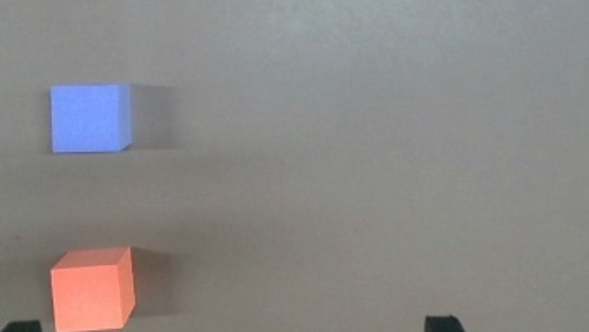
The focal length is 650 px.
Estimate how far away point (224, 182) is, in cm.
64.9
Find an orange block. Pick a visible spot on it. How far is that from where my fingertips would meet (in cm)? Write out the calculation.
Where the fingertips would meet: pixel (235, 329), depth ≈ 16.4 cm
Orange block: pixel (94, 296), depth ≈ 59.0 cm
Forward = object depth - fingertip depth = 59.0 - 16.4 = 42.6 cm
Right of the fingertips ≈ -15.7 cm
Down from the fingertips ≈ 12.5 cm
Distance = √(forward² + right² + down²) = √(42.6² + (-15.7)² + 12.5²) = 47.1 cm
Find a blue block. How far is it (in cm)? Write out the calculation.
Position in the image: (90, 115)
Edges: (52, 119), (130, 119)
Size in the image = 130 - 52 = 78 px
Real size ≈ 6.9 cm
Distance from the camera = focal length × real size / size in the image = 650 × 6.9 / 78 = 57.5 cm
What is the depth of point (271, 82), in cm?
64.4
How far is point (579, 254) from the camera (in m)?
0.661
